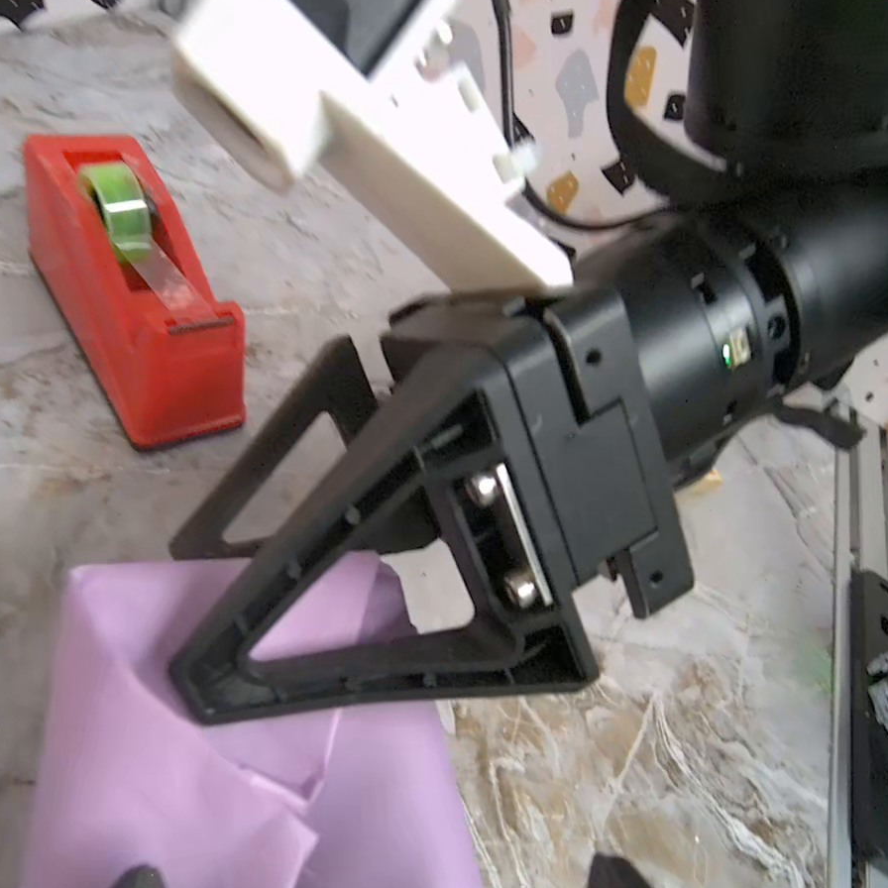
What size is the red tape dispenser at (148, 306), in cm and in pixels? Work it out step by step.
True size: about 15.8 cm
Edge pixels: (58, 137), (215, 431)
Apparent size = sqrt((215 - 58)^2 + (431 - 137)^2) = 333 px
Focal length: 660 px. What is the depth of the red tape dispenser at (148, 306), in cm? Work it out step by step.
Distance from the camera = focal length * true size / apparent size = 660 * 15.8 / 333 = 31.3 cm
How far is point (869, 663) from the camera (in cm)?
39.9
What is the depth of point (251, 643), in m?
0.13
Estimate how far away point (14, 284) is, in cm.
36.5
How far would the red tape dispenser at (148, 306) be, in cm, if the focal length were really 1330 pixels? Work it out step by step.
Distance from the camera = focal length * true size / apparent size = 1330 * 15.8 / 333 = 63.1 cm
